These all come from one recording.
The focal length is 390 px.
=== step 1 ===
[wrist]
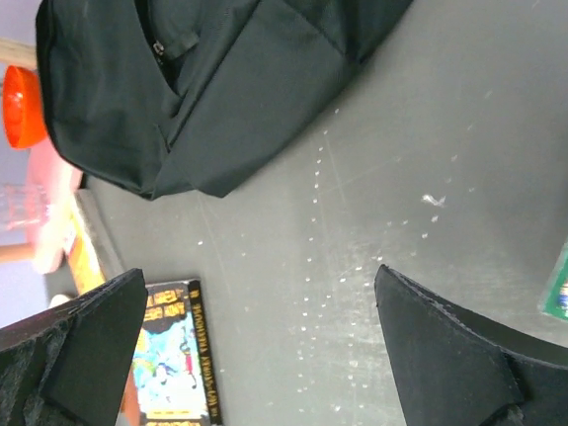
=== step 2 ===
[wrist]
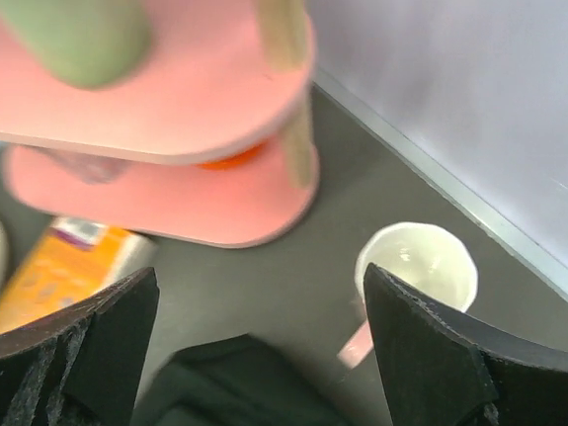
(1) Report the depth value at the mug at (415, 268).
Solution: 29 centimetres
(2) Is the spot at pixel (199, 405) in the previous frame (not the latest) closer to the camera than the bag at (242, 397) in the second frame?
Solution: no
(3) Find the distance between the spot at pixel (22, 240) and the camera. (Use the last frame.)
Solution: 45 centimetres
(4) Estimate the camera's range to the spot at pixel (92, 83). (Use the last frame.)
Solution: 27 centimetres
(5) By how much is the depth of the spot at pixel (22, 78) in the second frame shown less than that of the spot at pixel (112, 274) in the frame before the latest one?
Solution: 21 centimetres
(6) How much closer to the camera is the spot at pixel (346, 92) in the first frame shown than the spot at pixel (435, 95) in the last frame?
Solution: 13 centimetres
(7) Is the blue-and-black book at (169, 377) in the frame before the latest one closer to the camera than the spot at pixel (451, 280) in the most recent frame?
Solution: no
